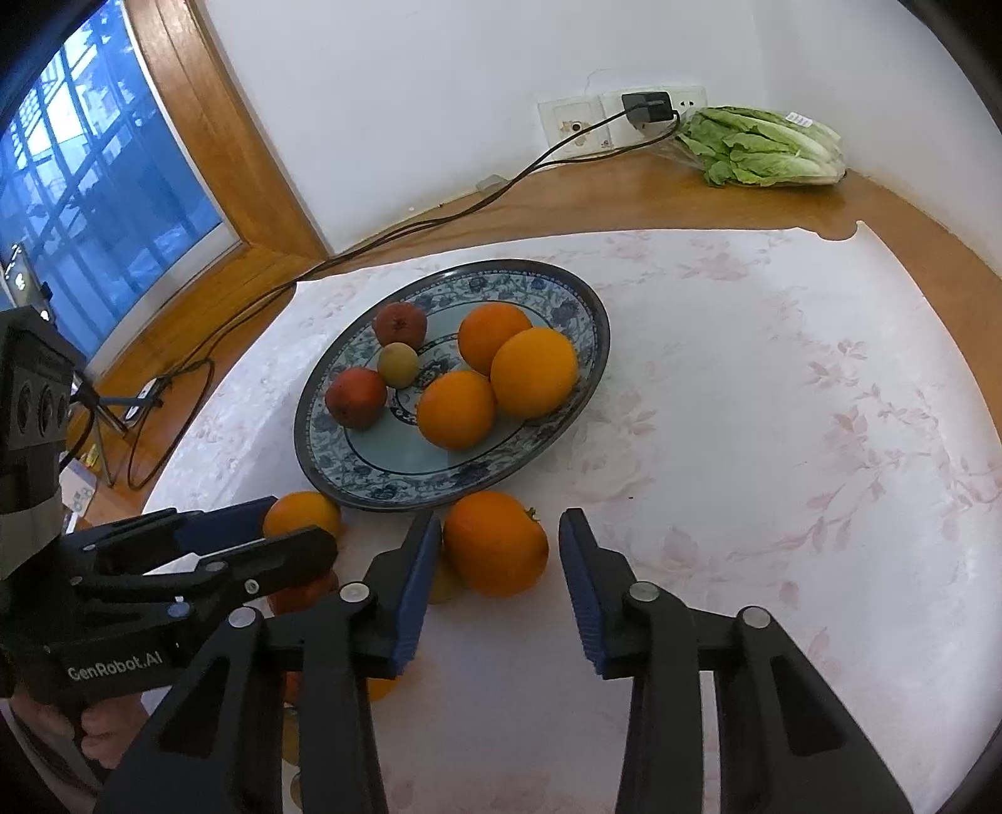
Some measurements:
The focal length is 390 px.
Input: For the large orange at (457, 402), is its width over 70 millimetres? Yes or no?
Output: no
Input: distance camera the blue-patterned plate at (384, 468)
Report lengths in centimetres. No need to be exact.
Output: About 17 centimetres.
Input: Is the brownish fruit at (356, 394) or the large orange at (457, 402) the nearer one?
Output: Should be the large orange.
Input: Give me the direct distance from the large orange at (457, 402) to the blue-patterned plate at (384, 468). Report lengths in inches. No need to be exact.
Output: My estimate is 2 inches.
